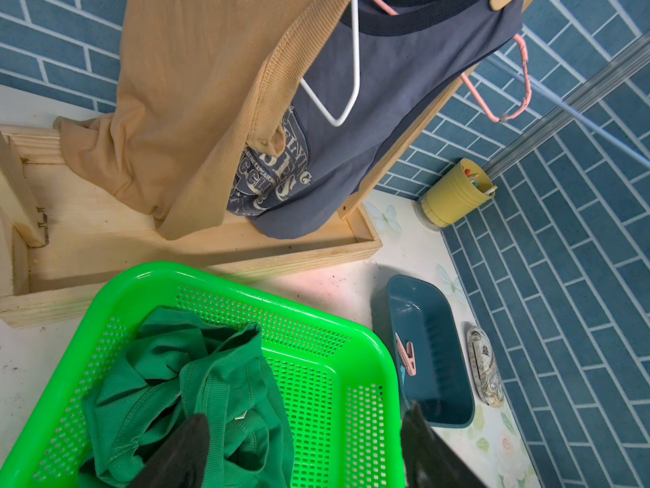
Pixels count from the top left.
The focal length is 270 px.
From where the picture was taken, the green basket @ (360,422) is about 373 millimetres away.
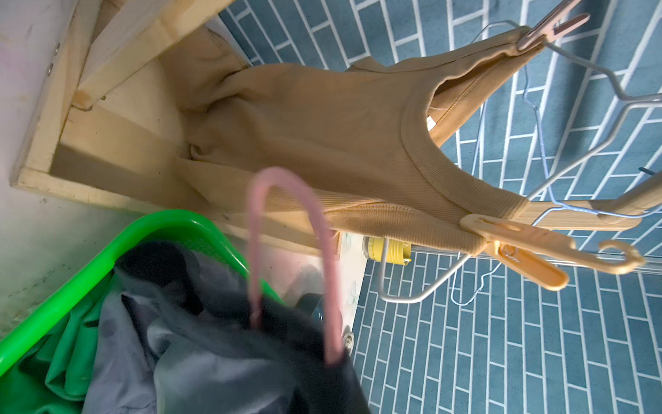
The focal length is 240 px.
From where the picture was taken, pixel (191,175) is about 305 millimetres away.
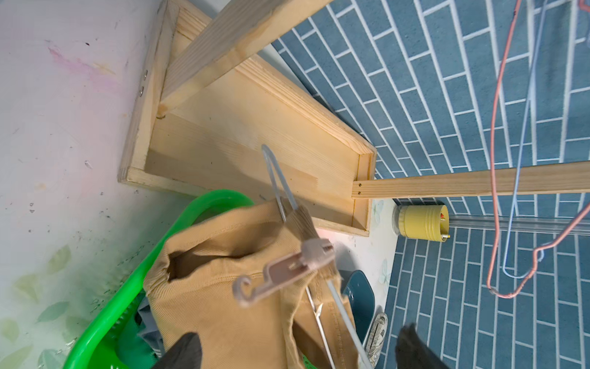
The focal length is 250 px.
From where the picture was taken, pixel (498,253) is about 774 millimetres away.
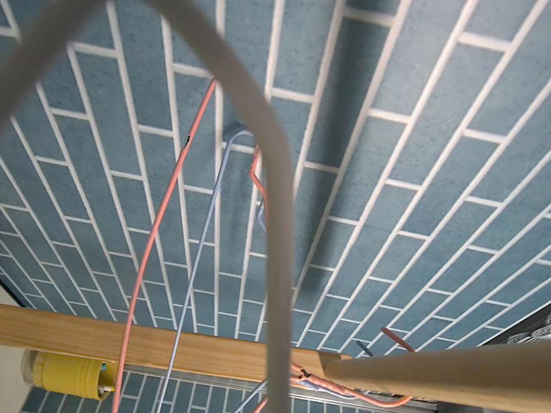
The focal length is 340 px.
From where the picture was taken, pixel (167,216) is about 414 millimetres away.
